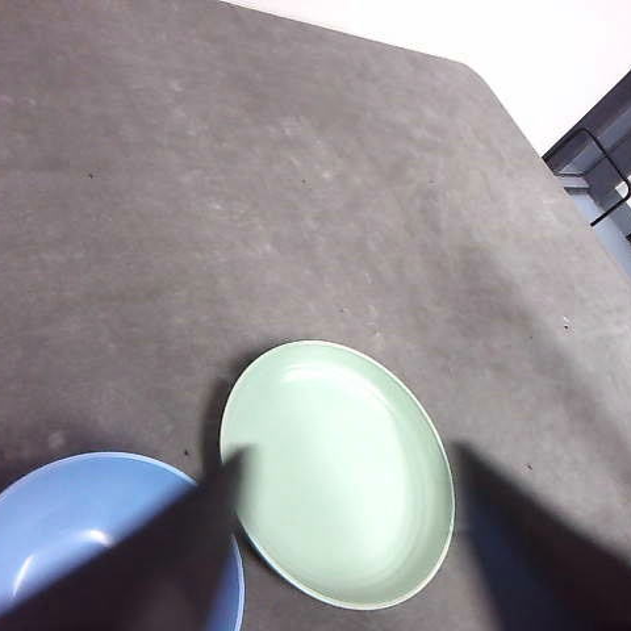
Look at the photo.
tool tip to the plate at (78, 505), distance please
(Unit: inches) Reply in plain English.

From the fingertips, the distance to the plate at (78, 505) comes to 10.4 in.

